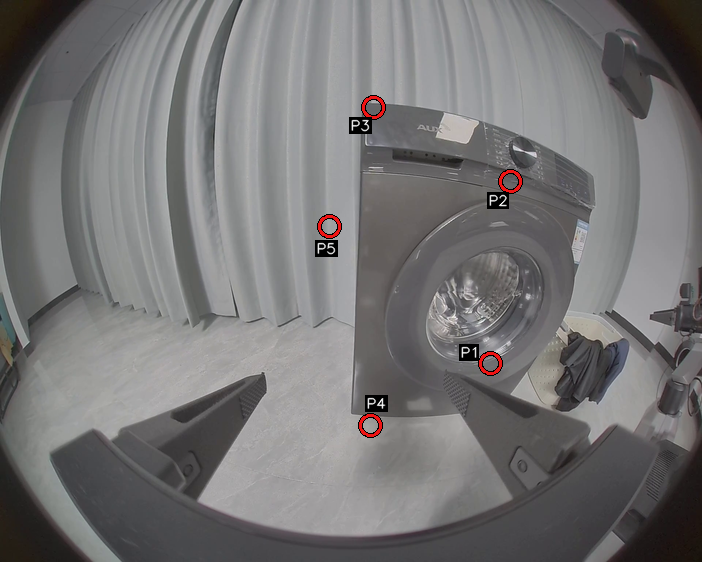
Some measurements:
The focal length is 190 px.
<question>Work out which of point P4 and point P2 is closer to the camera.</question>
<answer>Point P2.</answer>
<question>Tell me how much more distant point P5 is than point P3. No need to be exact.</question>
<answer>Around 25 in.</answer>
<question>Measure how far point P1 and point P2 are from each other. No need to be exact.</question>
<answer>Around 17 in.</answer>
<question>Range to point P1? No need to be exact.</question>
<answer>Around 16 in.</answer>
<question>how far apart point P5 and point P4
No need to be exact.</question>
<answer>Around 32 in.</answer>
